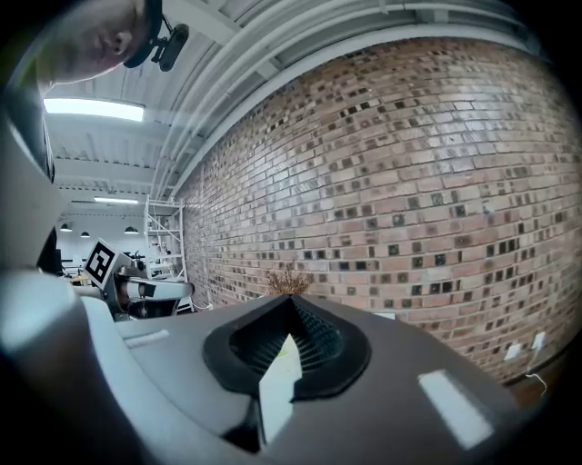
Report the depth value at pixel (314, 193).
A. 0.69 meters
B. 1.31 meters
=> A.
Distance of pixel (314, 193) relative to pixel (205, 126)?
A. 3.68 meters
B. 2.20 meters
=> B.
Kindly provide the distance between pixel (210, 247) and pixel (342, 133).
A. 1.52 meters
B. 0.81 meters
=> A.
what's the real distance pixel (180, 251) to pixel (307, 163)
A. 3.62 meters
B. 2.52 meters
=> B.
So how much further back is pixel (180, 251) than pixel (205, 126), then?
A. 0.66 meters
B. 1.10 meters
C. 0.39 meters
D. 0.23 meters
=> C.
